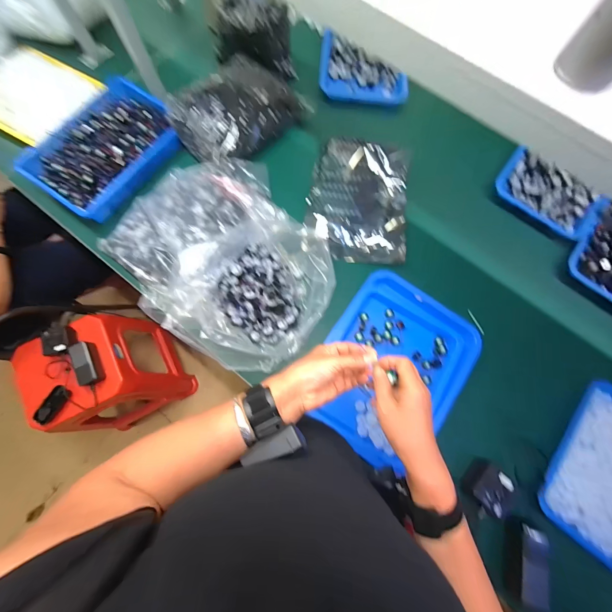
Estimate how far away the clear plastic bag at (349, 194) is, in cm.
70.4
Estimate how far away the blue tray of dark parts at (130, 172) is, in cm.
71.5
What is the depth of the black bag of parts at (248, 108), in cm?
72.7
